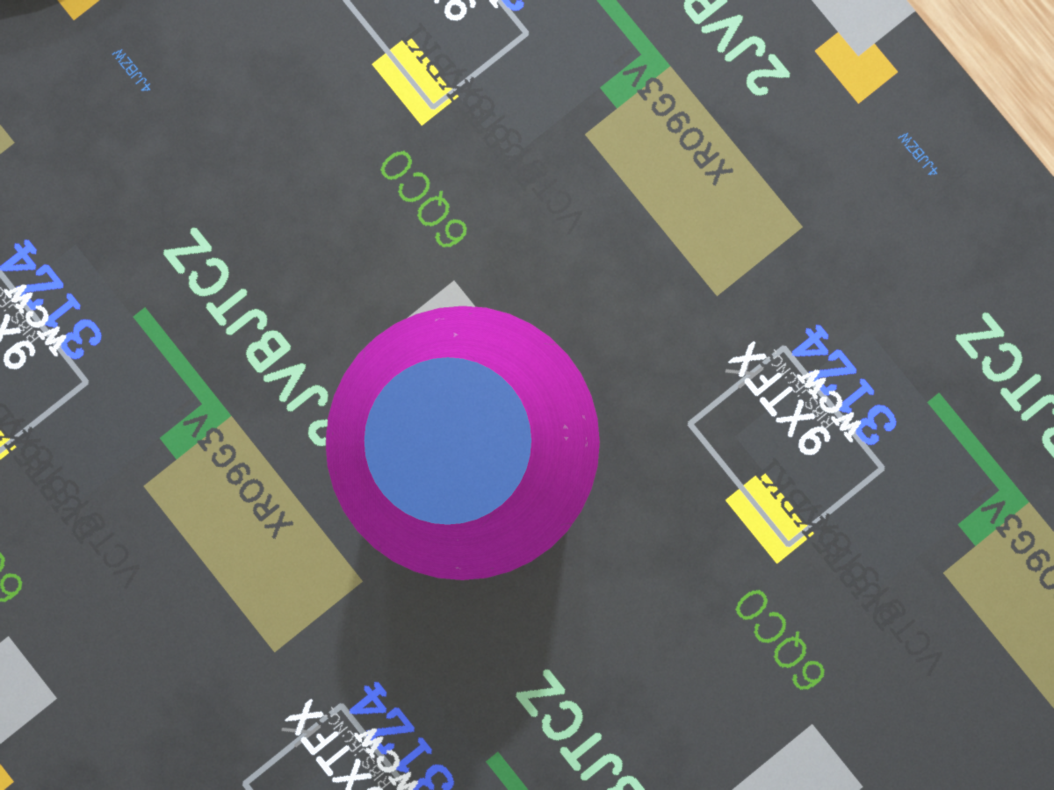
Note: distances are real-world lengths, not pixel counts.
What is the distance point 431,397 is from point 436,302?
161mm

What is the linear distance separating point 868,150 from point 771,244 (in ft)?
0.141

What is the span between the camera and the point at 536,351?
250mm

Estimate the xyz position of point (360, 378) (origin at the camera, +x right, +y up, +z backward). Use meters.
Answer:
(-0.035, 0.003, -0.250)

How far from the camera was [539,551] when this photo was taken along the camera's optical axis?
0.255 m

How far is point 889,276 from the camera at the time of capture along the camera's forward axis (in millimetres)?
369

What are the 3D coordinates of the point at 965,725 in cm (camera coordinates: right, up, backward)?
(13.6, -10.2, -36.3)

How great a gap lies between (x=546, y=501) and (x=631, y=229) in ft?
0.492

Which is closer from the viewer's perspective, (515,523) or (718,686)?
(515,523)

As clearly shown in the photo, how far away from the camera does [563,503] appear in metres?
0.249

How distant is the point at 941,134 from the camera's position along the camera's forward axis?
14.62 inches

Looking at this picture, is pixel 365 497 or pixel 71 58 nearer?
pixel 365 497

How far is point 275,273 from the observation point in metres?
0.369

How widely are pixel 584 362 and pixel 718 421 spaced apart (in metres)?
0.046

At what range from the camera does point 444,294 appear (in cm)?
36.9

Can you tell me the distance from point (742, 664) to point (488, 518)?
0.531ft

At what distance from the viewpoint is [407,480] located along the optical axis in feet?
0.689

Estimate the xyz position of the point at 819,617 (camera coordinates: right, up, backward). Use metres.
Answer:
(0.091, -0.069, -0.364)

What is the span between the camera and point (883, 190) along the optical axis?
1.215 feet

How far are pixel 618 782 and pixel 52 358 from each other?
221 millimetres

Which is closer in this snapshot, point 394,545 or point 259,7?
point 394,545
